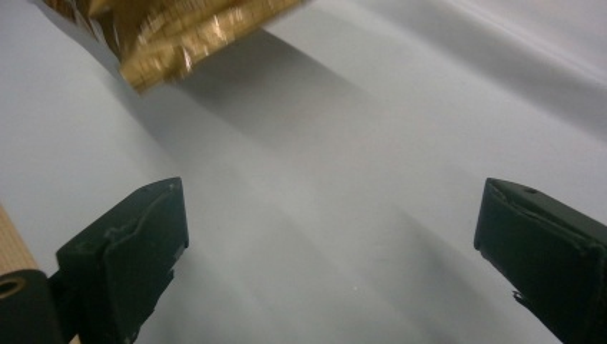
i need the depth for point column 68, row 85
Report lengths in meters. Roughly 0.162 m.
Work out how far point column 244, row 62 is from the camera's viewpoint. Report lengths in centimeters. Roughly 16.6 cm.
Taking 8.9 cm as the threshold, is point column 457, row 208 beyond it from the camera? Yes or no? Yes.
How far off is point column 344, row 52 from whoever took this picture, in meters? Roughly 0.168 m.
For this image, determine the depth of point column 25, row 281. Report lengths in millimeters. Roughly 54 mm.
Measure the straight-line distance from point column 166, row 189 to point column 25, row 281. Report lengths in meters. Roughly 0.031 m.
